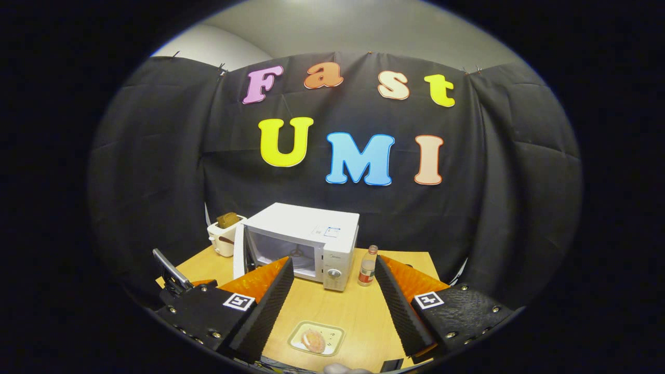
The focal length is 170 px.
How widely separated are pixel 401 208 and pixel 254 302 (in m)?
0.872

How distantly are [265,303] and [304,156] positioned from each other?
33.72 inches

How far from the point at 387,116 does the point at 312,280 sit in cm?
94.4

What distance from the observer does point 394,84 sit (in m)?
0.713

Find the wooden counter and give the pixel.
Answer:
[358, 317]

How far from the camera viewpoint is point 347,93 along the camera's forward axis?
2.523ft

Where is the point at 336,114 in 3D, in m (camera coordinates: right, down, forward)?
(0.019, -0.460, 0.804)

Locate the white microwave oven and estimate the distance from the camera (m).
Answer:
(311, 239), 0.495 m

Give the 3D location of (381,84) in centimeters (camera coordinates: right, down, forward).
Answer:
(26.9, -67.1, 72.6)

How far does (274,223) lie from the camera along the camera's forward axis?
1.892ft

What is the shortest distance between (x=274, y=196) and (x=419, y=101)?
1.056 metres

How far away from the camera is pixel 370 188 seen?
2.802 ft

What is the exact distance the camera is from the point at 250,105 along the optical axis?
2.713 ft

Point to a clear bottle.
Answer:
[367,266]

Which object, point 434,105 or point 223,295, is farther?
point 434,105

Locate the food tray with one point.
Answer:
(317, 338)

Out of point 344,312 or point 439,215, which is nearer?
point 344,312

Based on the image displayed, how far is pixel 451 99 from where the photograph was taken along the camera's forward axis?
66.1 centimetres

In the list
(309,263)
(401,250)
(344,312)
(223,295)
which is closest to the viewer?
(223,295)

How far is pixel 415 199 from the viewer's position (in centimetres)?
81.3

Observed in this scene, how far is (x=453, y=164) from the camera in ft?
2.403
